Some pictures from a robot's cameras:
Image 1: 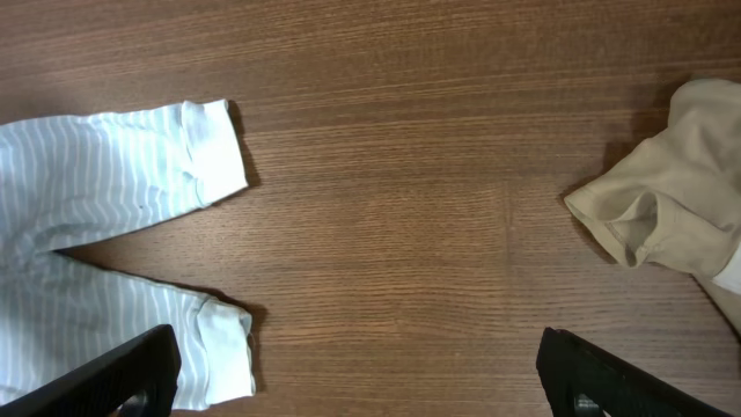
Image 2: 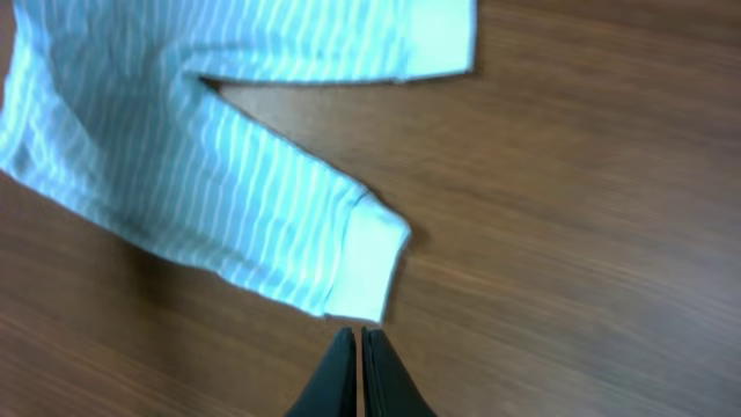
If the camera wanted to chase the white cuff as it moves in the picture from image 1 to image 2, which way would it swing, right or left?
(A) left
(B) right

(B) right

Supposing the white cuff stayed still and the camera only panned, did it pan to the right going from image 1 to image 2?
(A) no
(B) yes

(A) no

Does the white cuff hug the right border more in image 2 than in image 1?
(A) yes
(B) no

(A) yes

